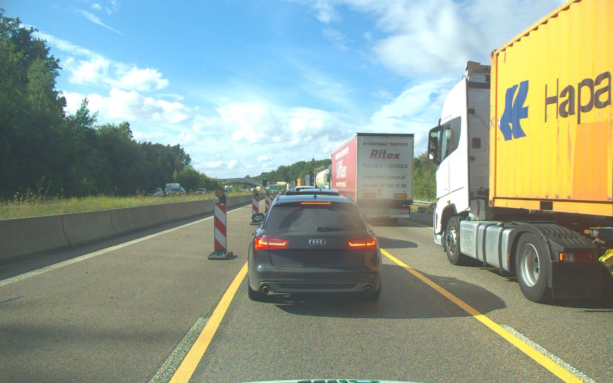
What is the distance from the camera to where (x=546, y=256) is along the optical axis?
282 inches

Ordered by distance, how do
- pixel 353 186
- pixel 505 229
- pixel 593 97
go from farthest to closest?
pixel 353 186 > pixel 505 229 > pixel 593 97

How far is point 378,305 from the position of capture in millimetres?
6802

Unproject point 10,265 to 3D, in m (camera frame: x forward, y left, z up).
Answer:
(10.36, 6.06, -1.48)

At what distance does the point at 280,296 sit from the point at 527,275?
147 inches

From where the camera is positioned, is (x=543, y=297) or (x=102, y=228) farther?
(x=102, y=228)

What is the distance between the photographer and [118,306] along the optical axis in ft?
22.0

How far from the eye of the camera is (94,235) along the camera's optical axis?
49.3 feet

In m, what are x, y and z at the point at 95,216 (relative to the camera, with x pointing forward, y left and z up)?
(15.48, 6.48, -0.82)

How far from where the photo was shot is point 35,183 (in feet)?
178

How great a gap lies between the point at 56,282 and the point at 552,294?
24.5ft

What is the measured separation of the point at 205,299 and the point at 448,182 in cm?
633

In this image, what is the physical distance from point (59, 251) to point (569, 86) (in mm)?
11582

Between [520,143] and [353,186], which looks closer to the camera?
[520,143]

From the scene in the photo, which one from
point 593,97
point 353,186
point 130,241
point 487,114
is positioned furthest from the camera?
point 353,186

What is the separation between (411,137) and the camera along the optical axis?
74.6ft

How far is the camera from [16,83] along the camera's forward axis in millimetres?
48507

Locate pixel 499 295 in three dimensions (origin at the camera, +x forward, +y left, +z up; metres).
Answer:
(7.70, -2.80, -1.53)

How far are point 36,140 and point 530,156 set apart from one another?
54810 mm

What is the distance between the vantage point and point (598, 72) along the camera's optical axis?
597cm

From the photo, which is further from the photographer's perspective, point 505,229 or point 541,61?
point 505,229

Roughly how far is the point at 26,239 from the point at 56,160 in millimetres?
52798

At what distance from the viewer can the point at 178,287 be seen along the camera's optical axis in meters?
8.14
